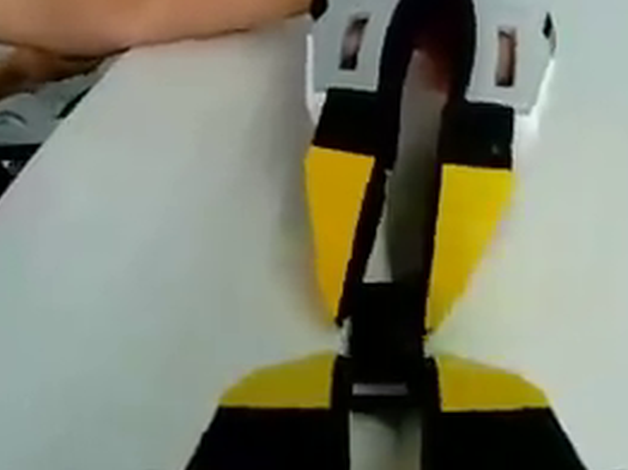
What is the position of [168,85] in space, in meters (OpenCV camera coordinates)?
(-0.085, -0.082, 0.273)

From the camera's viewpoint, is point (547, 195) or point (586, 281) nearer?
point (586, 281)

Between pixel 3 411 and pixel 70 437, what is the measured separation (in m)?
0.028

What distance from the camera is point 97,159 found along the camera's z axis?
224 mm

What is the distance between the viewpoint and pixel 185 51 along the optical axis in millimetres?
308

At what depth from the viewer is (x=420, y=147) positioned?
208 mm

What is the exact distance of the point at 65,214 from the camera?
0.197 metres

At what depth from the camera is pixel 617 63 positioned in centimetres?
25.0

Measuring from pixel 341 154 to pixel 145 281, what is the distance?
81mm

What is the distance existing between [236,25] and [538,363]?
268 millimetres

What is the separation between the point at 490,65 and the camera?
144mm

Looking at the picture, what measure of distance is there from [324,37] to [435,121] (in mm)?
81

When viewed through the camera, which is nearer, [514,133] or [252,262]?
[514,133]

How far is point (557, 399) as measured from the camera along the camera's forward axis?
0.121 meters

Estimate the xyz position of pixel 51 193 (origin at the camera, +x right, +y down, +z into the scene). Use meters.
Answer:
(-0.120, -0.014, 0.208)

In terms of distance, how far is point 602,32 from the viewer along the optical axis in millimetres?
286

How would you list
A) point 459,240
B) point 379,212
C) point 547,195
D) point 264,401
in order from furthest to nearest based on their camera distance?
point 547,195 > point 379,212 > point 459,240 > point 264,401

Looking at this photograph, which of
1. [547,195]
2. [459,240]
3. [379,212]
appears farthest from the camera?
[547,195]

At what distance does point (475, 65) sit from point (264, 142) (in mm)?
105

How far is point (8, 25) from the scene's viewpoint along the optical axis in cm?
28.1

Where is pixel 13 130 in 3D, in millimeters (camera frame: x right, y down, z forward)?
(-396, -114, 566)

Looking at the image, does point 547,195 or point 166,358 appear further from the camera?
point 547,195

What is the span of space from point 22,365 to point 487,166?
159mm
